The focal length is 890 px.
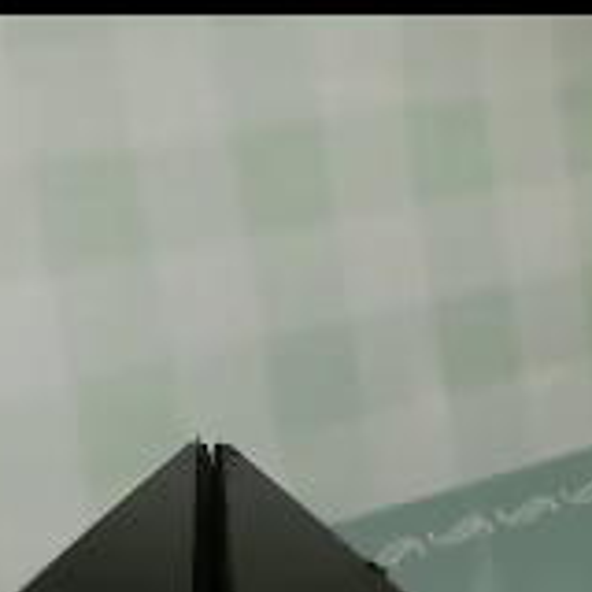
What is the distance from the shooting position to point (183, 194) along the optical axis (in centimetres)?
34.2

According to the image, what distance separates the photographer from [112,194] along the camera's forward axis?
13.05 inches

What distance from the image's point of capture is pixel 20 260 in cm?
31.8

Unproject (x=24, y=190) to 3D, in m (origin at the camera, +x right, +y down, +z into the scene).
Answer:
(-0.099, -0.038, 0.319)

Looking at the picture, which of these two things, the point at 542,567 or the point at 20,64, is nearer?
the point at 20,64

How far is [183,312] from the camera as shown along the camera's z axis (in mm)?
342

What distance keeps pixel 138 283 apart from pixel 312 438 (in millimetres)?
95

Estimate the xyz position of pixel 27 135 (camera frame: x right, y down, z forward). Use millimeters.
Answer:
(-97, -59, 319)

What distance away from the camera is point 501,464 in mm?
396

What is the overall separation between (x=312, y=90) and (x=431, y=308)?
4.08 inches

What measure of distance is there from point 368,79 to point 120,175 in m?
0.112

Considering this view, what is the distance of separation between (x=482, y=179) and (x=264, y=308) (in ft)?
0.376

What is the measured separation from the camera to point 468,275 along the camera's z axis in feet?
1.279

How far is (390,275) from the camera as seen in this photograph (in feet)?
1.233

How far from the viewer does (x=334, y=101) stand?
366 mm

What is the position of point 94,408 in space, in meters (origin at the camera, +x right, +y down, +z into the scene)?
(-0.075, 0.042, 0.328)

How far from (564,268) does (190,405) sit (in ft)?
0.598

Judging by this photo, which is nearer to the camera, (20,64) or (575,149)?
(20,64)

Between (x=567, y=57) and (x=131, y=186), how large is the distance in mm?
207

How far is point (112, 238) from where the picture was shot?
1.087 ft
